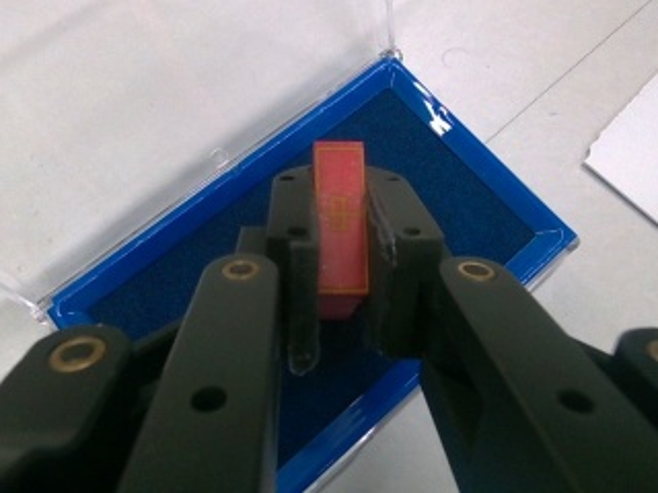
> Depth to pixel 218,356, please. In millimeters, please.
59 mm
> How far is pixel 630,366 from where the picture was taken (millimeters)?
65 mm
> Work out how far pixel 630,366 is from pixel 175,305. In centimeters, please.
10.4 cm
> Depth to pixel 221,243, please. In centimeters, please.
12.9 cm
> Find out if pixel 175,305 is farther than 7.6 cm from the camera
yes
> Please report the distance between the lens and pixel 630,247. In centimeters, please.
15.3 cm
